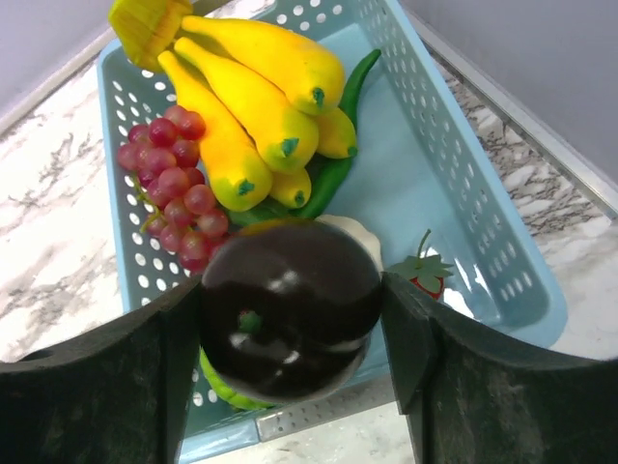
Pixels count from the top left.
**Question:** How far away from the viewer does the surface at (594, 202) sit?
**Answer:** around 23.5cm

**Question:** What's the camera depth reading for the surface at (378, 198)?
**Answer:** around 27.2cm

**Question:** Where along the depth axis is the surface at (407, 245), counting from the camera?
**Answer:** around 25.6cm

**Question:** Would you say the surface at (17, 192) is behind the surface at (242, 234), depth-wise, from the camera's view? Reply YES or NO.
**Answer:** YES

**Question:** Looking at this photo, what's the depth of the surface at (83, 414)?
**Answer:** around 6.6cm

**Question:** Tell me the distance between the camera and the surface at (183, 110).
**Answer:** around 25.0cm

